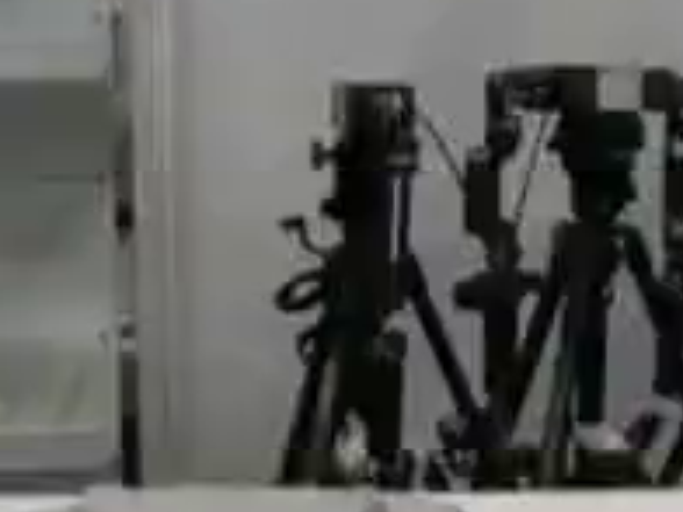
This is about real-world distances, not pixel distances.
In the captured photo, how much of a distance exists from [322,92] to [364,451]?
0.653 metres

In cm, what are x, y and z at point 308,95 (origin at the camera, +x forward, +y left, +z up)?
(165.7, 4.4, 22.4)

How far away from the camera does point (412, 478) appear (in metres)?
1.204

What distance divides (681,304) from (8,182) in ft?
2.750

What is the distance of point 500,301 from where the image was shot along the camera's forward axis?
4.090ft

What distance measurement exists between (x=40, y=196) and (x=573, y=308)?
66.7 centimetres

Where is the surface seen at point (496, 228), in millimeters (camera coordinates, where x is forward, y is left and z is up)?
(1251, -169, 29)

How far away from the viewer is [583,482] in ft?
4.222

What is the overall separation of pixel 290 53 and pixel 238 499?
103.5 centimetres

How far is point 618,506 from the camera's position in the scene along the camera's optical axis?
0.693 m

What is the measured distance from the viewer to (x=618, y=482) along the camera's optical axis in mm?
1298

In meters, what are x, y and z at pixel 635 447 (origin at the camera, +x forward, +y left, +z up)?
(1.351, -0.352, -0.229)

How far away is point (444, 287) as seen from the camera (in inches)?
67.44

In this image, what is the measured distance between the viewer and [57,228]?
4.791 feet

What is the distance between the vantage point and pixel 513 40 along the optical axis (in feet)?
5.618

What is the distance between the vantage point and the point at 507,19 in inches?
67.19
